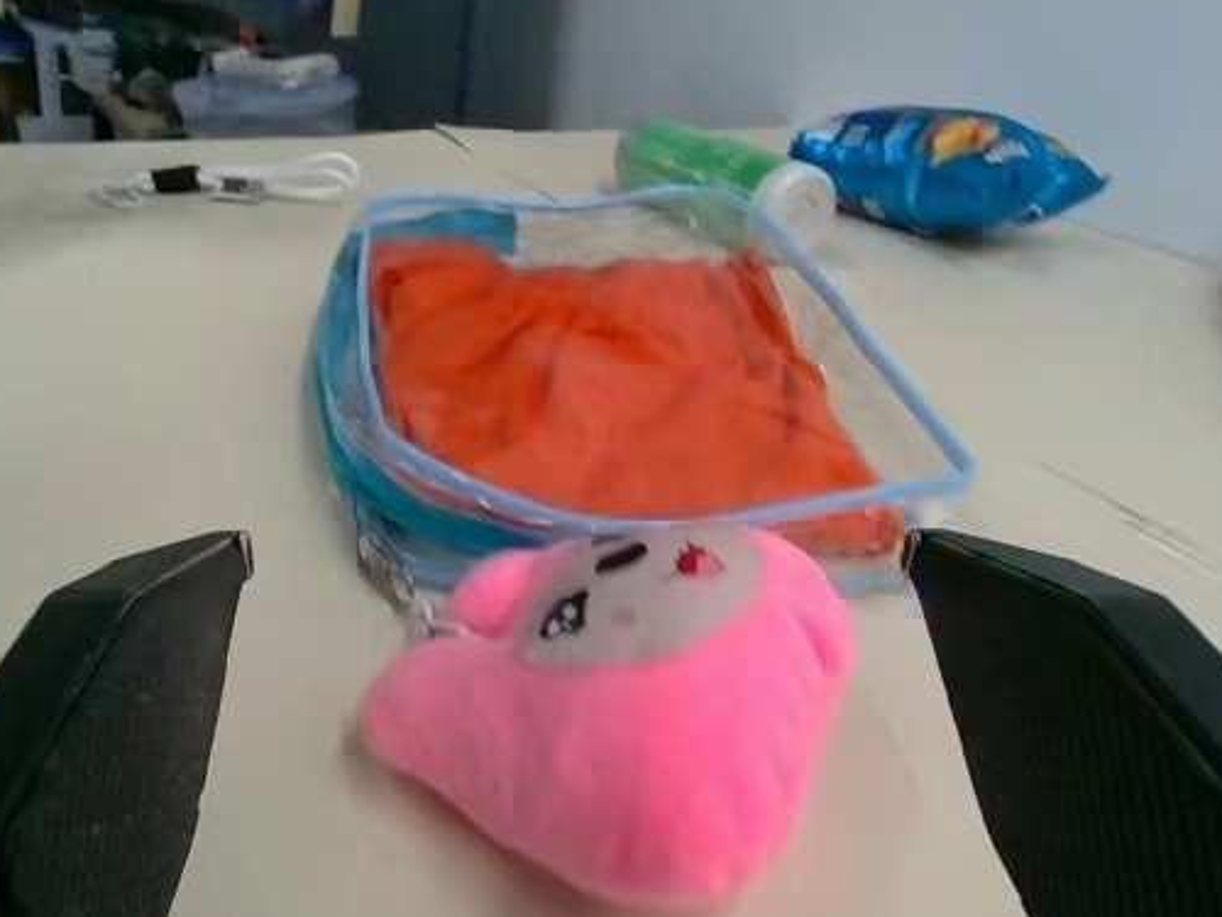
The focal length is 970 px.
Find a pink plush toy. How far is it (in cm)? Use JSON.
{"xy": [629, 707], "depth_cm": 17.0}
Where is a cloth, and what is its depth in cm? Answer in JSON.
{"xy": [624, 390], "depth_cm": 33.5}
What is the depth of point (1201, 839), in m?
0.061
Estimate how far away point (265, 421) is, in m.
0.351
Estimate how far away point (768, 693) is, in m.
0.173
